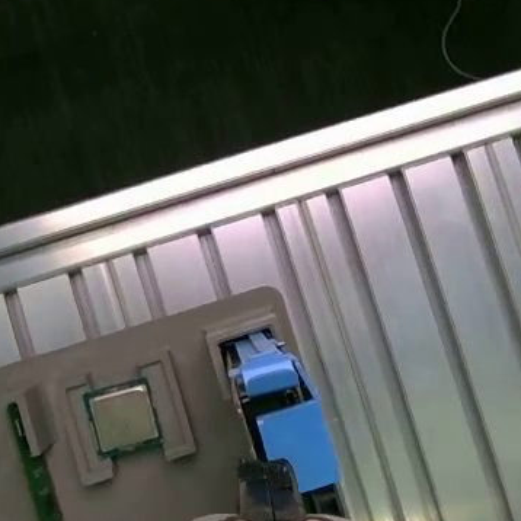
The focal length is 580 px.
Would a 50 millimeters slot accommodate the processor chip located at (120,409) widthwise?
yes
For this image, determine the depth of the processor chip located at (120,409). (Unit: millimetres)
about 312 millimeters
